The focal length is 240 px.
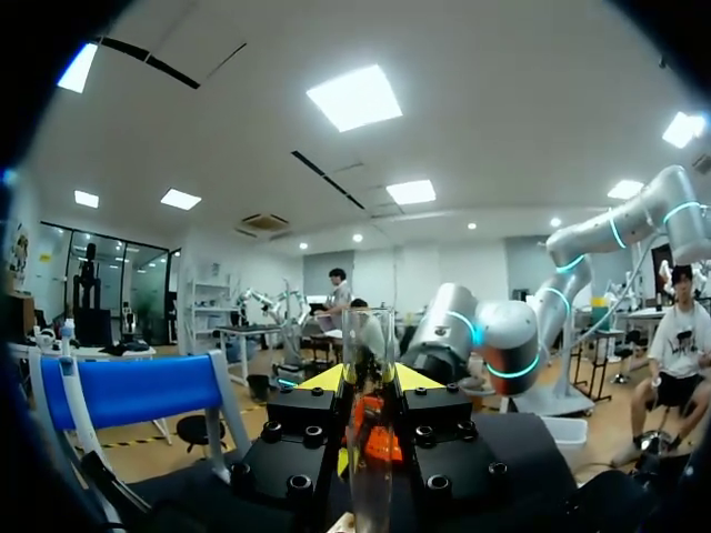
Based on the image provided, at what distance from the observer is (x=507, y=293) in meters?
4.62

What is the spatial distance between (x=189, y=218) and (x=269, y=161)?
250.2 cm

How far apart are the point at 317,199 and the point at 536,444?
3.56m

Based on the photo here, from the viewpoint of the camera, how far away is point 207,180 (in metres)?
2.36

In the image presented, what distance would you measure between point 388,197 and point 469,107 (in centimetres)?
194.9

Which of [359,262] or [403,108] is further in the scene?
[359,262]

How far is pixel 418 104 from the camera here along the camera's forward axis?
1.53m

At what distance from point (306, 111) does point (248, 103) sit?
1.678 feet

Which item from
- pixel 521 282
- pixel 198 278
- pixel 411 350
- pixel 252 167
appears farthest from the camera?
pixel 521 282

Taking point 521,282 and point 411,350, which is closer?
point 411,350

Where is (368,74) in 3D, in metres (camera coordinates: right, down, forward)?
(0.007, -1.392, 1.169)

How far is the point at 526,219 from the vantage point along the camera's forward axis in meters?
3.60

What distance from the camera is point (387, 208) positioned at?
147.19 inches

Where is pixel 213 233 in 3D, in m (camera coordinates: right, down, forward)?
(-3.271, -0.946, 4.209)

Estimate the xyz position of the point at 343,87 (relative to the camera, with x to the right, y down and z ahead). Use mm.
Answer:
(-168, -1373, 1280)

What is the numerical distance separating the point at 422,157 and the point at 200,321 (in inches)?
176.64

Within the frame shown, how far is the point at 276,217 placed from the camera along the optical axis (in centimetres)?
386.3

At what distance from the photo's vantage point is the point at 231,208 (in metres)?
3.29

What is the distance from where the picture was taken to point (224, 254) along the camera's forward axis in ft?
14.50

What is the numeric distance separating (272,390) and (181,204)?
313.4 centimetres

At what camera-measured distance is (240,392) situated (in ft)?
7.66

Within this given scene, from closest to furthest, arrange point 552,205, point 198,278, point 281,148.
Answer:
1. point 281,148
2. point 552,205
3. point 198,278

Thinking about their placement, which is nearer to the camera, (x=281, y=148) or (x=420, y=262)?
(x=281, y=148)
